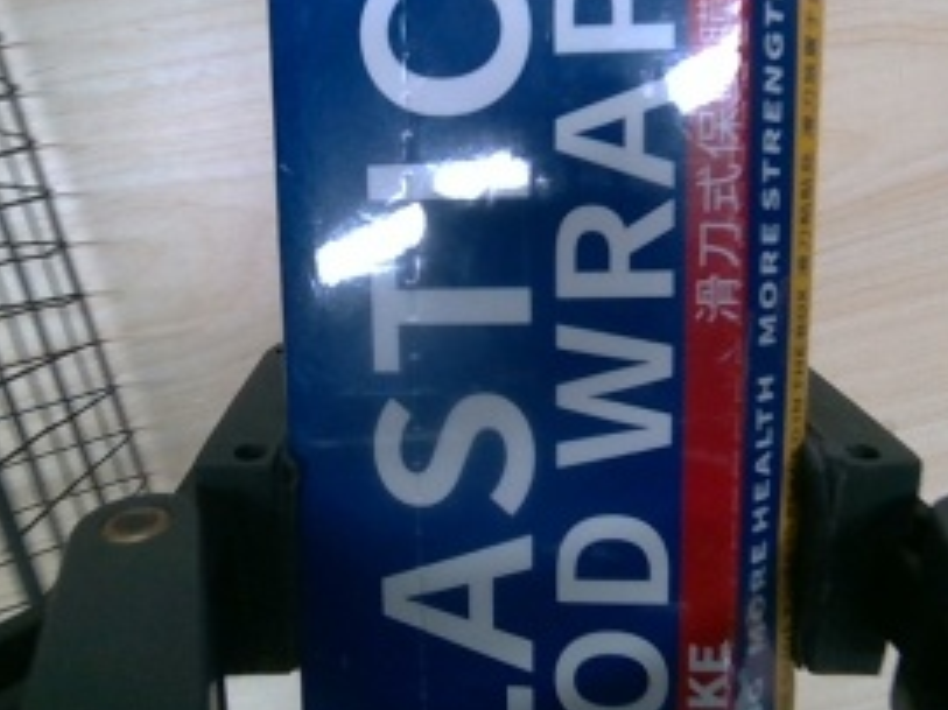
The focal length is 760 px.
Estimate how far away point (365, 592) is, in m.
0.077
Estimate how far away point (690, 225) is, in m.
0.070
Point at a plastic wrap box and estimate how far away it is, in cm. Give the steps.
Position in the image: (547, 71)
Edges: (288, 339), (802, 339)
Span in the image = 802 - 288 = 514 px
Real span: about 5.0 cm
Depth = focal length * real span / span in the image = 760 * 5.0 / 514 = 7.4 cm
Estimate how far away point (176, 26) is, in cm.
19.1
